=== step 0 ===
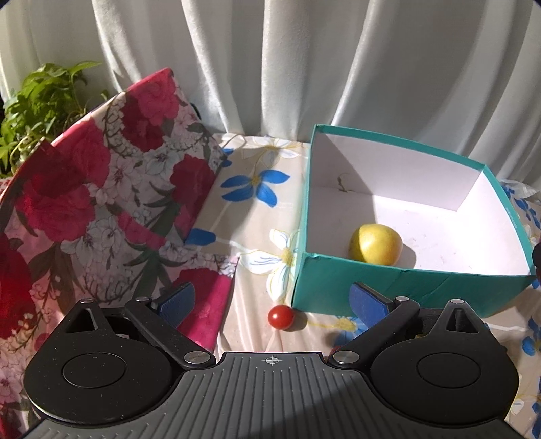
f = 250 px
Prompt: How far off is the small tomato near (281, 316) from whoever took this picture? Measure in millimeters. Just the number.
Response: 237

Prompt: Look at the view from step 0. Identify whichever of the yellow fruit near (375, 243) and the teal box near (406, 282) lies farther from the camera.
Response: yellow fruit

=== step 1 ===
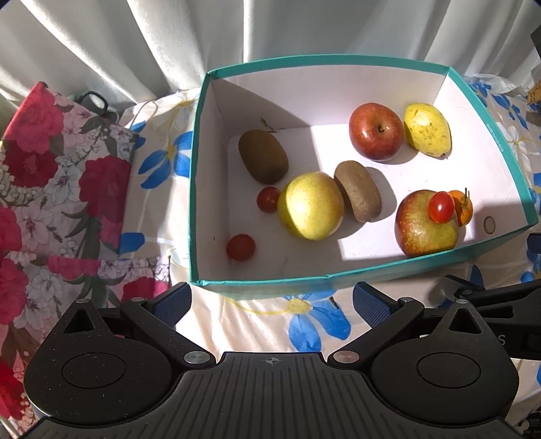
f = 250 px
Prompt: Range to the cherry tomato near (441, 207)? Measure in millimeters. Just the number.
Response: 176

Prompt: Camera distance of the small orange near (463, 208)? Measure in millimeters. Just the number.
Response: 210

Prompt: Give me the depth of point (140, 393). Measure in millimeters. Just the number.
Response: 41

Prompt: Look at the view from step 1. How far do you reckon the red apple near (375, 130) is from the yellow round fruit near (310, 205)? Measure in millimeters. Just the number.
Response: 118

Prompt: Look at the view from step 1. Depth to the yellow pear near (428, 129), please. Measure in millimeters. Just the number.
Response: 237

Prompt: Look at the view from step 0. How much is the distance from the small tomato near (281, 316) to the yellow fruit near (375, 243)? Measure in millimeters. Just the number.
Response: 126

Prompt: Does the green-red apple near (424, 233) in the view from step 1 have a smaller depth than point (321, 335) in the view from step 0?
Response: Yes.

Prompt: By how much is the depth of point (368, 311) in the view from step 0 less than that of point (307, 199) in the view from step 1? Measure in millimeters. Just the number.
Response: 100

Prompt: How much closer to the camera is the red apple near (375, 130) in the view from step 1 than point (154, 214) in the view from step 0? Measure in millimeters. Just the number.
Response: 50

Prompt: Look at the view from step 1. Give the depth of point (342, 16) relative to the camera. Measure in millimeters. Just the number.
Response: 271

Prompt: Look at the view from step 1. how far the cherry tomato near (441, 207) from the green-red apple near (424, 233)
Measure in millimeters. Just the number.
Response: 27

